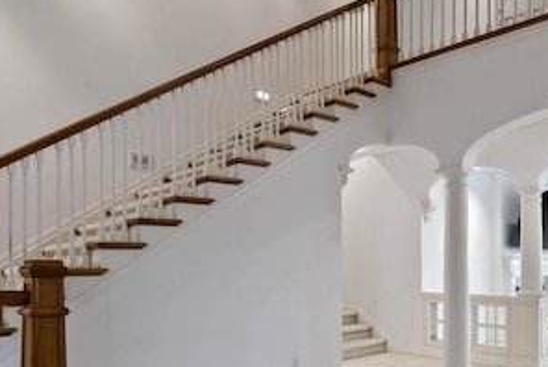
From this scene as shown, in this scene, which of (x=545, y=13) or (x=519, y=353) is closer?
(x=545, y=13)

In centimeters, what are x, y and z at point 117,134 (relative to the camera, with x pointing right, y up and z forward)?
(-144, 42, 515)

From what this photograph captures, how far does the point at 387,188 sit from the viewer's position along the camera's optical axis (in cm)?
830

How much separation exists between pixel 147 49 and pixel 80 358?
338 centimetres

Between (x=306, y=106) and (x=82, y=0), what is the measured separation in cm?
232

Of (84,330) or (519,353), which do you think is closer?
(84,330)

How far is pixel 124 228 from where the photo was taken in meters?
4.01

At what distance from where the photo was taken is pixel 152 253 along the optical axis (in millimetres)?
4028

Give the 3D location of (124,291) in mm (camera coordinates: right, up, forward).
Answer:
(-1086, -810, 3874)

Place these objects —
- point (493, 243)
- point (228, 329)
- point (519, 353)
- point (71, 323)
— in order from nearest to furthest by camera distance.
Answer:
point (71, 323) → point (228, 329) → point (519, 353) → point (493, 243)

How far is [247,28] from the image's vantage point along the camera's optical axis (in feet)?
22.5

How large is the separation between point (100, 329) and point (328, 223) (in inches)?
94.5

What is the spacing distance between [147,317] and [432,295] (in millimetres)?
4742

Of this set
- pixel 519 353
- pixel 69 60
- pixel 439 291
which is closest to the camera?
pixel 69 60

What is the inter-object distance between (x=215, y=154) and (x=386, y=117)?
7.08ft

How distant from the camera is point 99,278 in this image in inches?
148

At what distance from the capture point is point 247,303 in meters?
4.52

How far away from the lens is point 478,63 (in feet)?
16.8

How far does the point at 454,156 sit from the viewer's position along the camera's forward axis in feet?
17.2

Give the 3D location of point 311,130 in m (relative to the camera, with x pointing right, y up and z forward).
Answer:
(0.37, 0.47, 5.13)

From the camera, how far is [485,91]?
5.03 m

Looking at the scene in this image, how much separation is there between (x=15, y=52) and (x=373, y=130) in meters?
3.42

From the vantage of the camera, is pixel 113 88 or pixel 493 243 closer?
pixel 113 88
